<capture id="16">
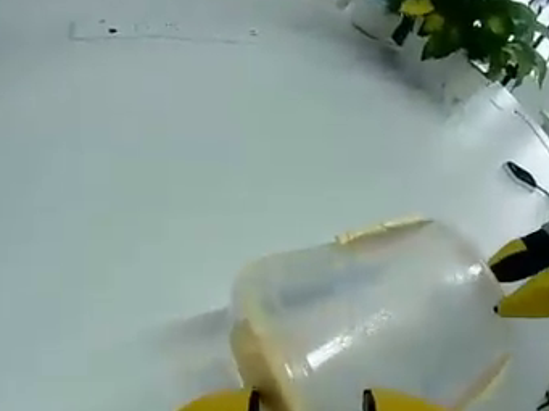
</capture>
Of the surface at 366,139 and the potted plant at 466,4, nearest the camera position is the surface at 366,139.
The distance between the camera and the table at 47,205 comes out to 19.7 cm.
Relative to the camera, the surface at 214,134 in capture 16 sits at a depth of 30.2 cm.
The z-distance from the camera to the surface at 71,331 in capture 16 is 15.8 cm.
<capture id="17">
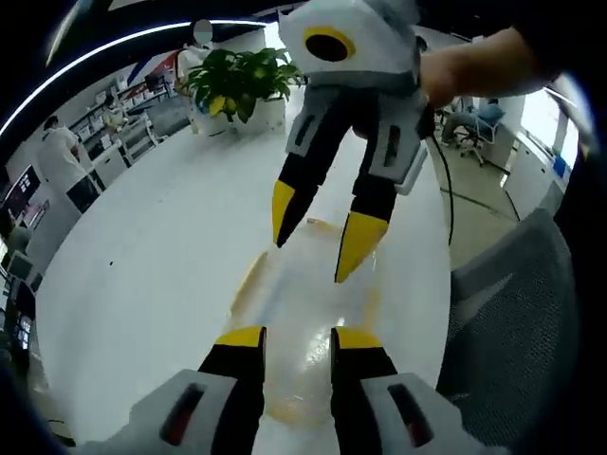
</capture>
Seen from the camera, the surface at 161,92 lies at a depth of 278.2 cm.
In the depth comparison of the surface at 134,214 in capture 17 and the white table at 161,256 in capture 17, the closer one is the white table at 161,256 in capture 17.
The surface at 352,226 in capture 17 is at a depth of 11.2 cm.
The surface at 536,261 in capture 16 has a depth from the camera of 20.5 cm.
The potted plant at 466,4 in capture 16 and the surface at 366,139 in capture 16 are 37.3 cm apart.
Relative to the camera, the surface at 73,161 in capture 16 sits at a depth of 22.7 cm.
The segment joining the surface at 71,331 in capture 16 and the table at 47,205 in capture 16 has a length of 9.0 cm.
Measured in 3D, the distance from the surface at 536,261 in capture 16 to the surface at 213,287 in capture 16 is 24.2 cm.
